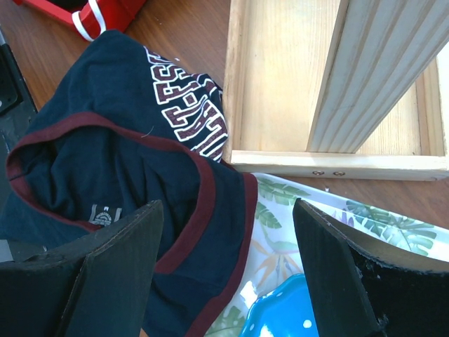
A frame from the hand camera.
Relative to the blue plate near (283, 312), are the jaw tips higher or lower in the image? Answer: Higher.
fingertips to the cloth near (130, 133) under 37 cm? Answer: Yes.
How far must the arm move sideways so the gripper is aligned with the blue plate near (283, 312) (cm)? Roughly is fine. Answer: Right by 6 cm.
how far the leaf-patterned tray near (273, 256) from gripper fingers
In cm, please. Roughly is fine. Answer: About 19 cm.
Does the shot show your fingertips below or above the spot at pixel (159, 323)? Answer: Above.
